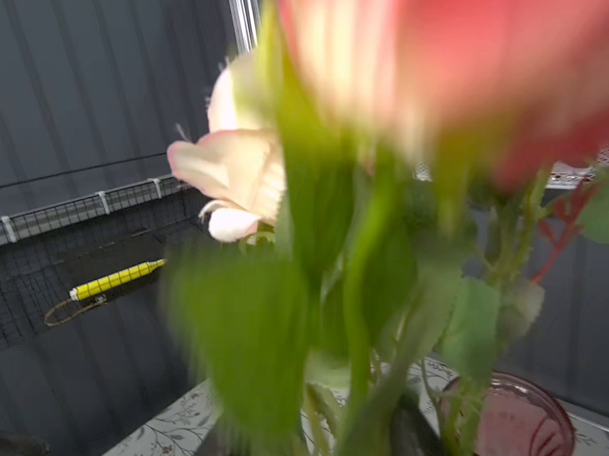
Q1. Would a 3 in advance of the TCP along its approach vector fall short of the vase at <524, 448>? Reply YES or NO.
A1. YES.

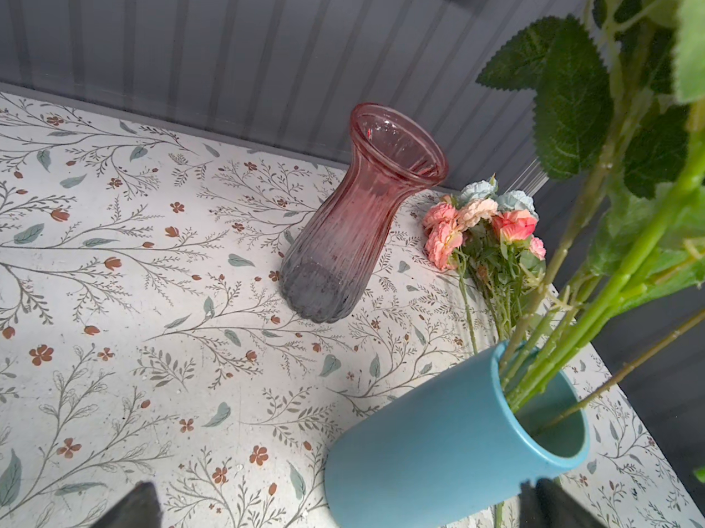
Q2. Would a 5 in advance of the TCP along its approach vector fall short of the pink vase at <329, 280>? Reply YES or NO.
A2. YES.

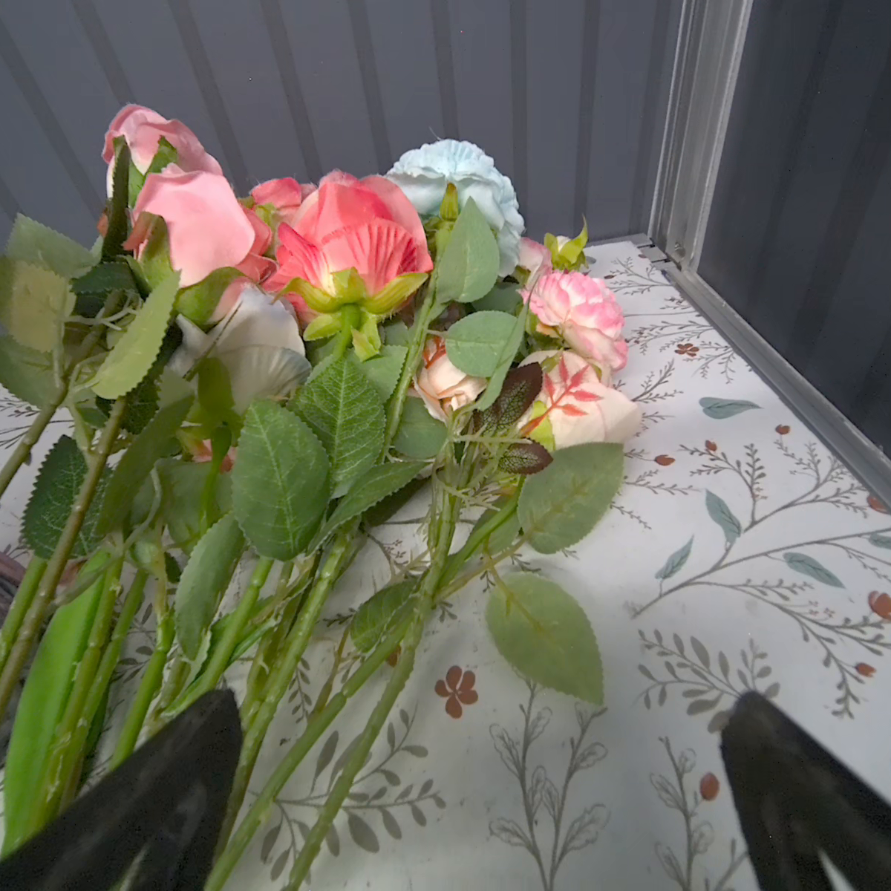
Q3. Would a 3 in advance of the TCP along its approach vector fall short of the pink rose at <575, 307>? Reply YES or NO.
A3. YES.

